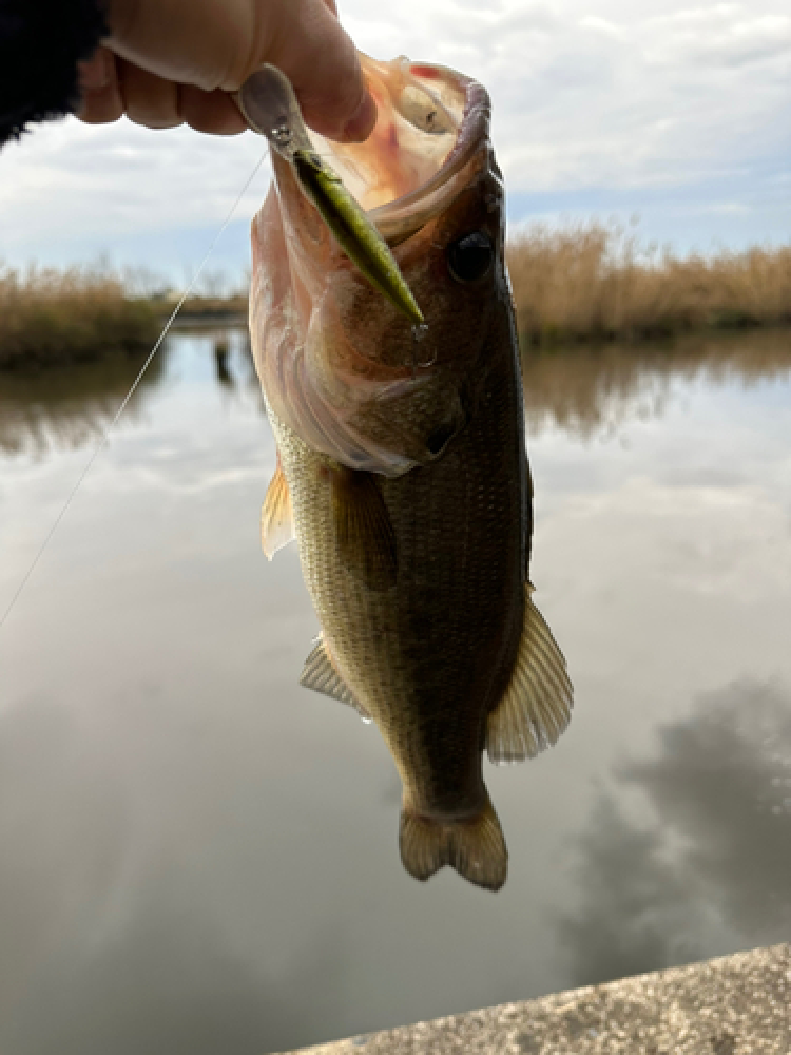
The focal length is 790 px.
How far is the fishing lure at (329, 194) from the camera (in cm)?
18.1
